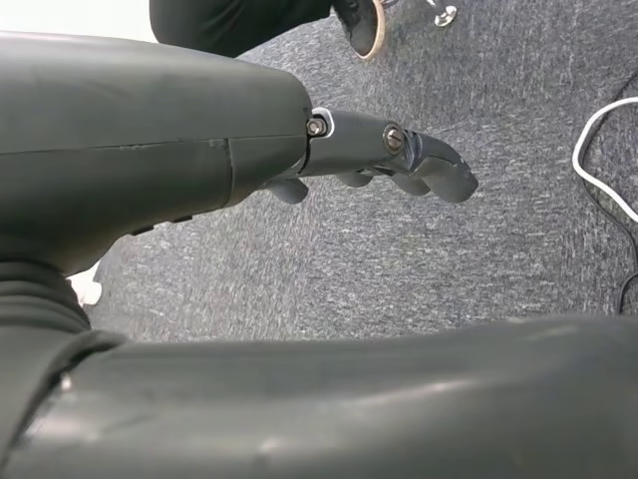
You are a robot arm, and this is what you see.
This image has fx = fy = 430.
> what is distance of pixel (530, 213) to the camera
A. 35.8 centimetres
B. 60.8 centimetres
B. 60.8 centimetres
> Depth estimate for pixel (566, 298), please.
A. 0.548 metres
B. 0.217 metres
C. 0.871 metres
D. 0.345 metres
A. 0.548 metres
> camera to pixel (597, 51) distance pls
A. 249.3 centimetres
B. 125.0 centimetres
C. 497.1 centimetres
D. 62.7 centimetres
D. 62.7 centimetres
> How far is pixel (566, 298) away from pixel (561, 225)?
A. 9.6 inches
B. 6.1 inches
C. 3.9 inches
C. 3.9 inches
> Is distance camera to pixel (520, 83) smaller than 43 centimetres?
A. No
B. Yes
A. No
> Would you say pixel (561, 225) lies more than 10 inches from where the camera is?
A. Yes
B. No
A. Yes
